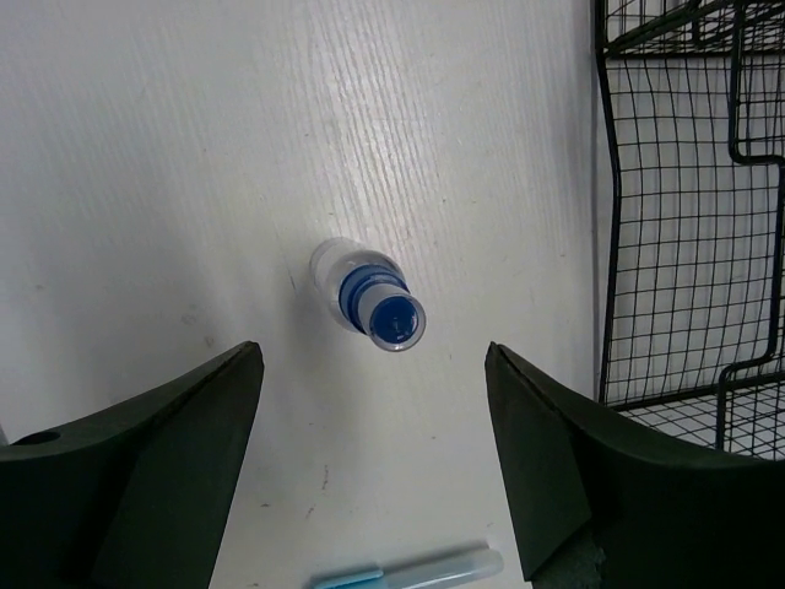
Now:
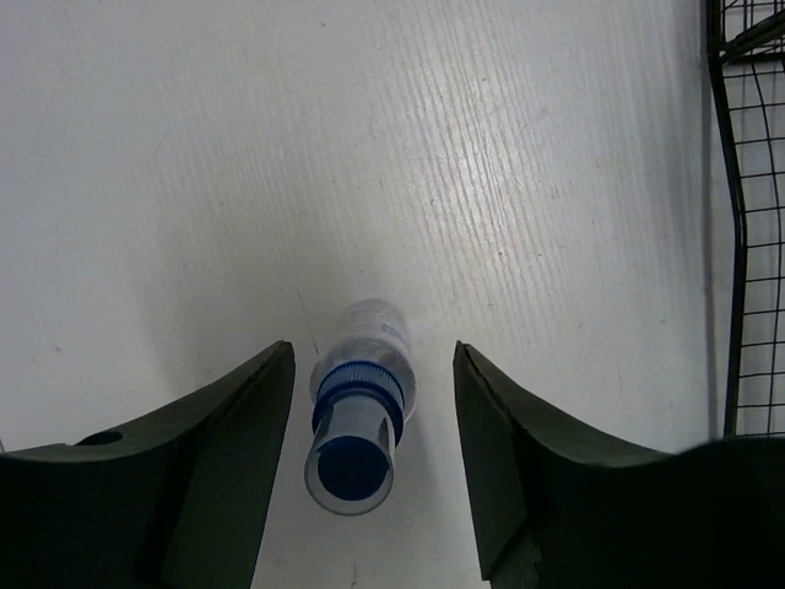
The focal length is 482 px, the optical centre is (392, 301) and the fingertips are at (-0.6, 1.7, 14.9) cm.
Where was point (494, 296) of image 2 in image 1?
[439, 235]
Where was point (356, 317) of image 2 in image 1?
[329, 252]
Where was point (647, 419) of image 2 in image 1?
[552, 332]
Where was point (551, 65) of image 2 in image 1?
[484, 47]
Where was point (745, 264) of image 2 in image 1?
[619, 210]
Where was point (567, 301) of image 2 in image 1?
[495, 239]
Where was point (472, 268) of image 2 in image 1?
[422, 212]
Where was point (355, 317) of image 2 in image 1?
[328, 252]
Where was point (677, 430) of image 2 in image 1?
[573, 339]
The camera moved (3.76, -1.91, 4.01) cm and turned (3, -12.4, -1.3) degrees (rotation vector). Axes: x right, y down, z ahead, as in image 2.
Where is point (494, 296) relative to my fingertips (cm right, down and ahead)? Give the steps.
Same point in image 1: (439, 235)
Lens distortion: small
Without the rotation = (439, 235) rotated by (-3, 12.4, 1.3) degrees = (549, 261)
Shift in x = 549 - 494 = 55 px
Pixels from centre = 549 - 392 = 157 px
Depth = (focal length * move right - pixels from centre * move ahead) / shift = (482 * 3.76 - 157 * 4.01) / 55 = (1812.32 - 629.57) / 55 = 1182.75 / 55 = 21.5 cm
Right of the camera = (x - centre x) * depth / focal length = (494 - 392) * 21.5 / 482 = 4.5 cm
Down from the camera = (y - centre y) * depth / focal length = (296 - 301) * 21.5 / 482 = -0.2 cm
Offset = (right, down, depth) - fingertips = (4.5, -0.2, 21.5) - (-0.6, 1.7, 14.9) = (5.1, -1.9, 6.6) cm
Between the fingers? no
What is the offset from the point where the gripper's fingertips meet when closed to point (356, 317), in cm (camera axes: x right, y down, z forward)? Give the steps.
Same point in image 1: (329, 252)
Lens distortion: small
Without the rotation = (329, 252) rotated by (-3, 12.4, 1.3) degrees = (435, 277)
Shift in x = 435 - 356 = 79 px
Pixels from centre = 435 - 392 = 43 px
Depth = (focal length * move right - pixels from centre * move ahead) / shift = (482 * 3.76 - 43 * 4.01) / 79 = (1812.32 - 172.43) / 79 = 1639.89 / 79 = 20.8 cm
Right of the camera = (x - centre x) * depth / focal length = (356 - 392) * 20.8 / 482 = -1.6 cm
Down from the camera = (y - centre y) * depth / focal length = (317 - 301) * 20.8 / 482 = 0.7 cm
Offset = (right, down, depth) - fingertips = (-1.6, 0.7, 20.8) - (-0.6, 1.7, 14.9) = (-1.0, -1.0, 5.9) cm
Between the fingers? no
